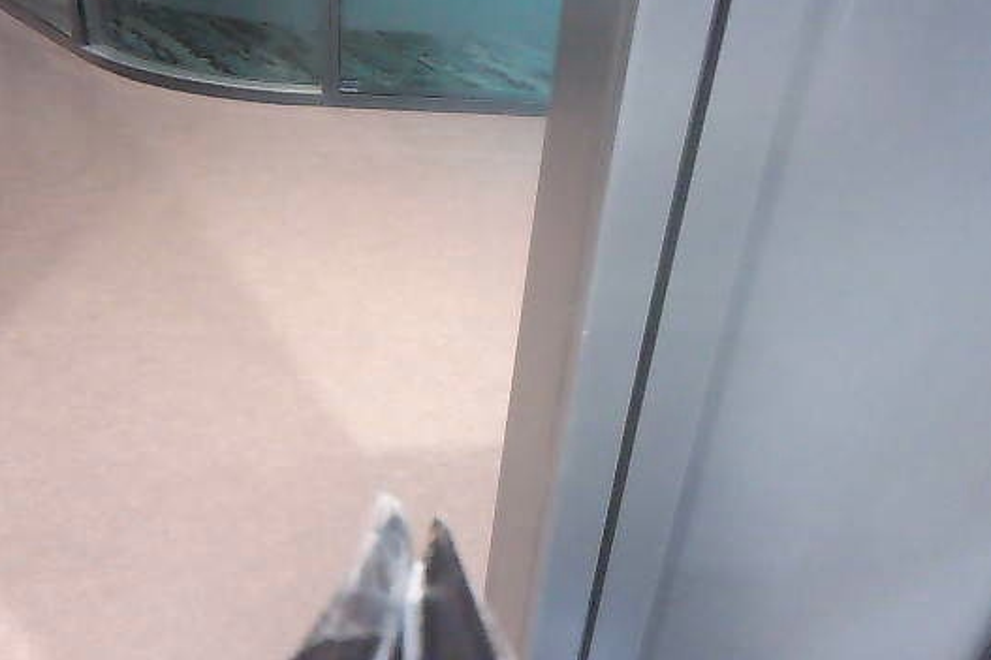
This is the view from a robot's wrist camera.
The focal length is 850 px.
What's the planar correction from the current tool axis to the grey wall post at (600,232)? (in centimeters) right by 4.2 cm; down by 5.9 cm
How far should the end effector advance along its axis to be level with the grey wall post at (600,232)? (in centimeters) 17.3 cm
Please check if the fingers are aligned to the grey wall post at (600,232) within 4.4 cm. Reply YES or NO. NO
